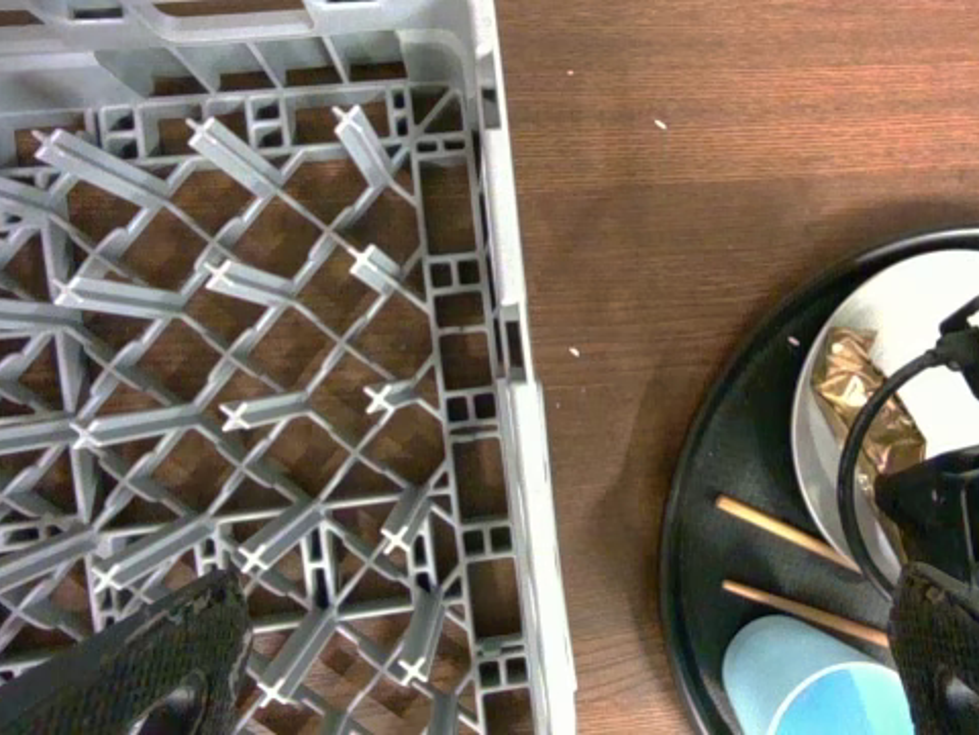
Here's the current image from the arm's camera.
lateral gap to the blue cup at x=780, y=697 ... right: 87 mm
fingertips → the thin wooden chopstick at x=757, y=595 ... 293 mm
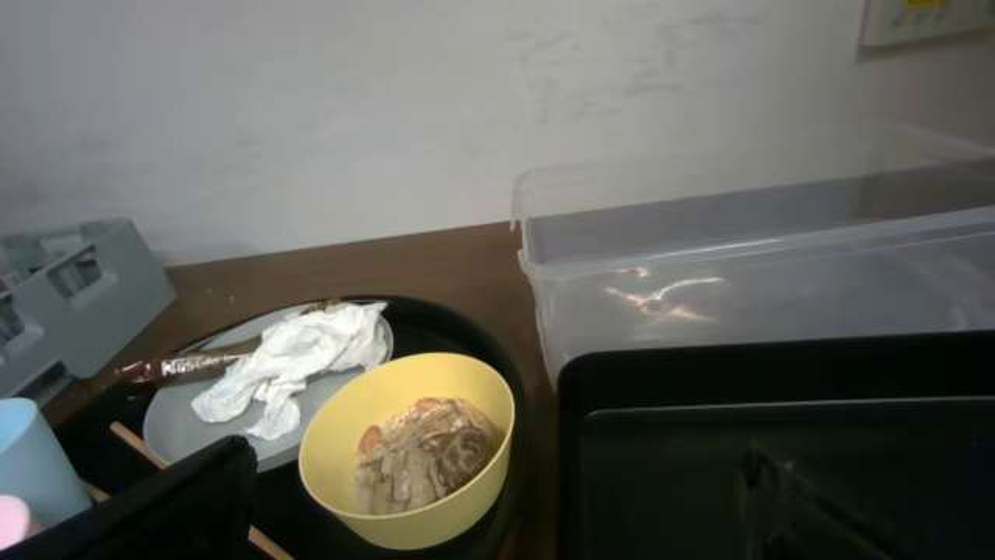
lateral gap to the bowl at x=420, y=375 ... left: 49 mm
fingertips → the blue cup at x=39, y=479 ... 324 mm
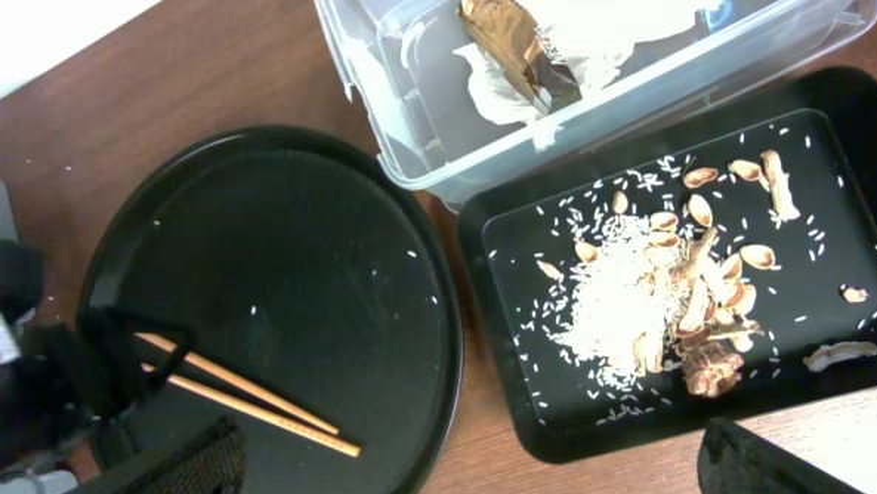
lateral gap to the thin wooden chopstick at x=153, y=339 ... left: 290 mm
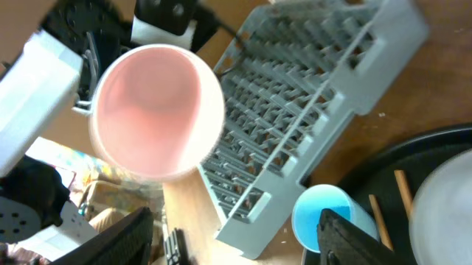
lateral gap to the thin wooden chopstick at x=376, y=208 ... right: 182 mm
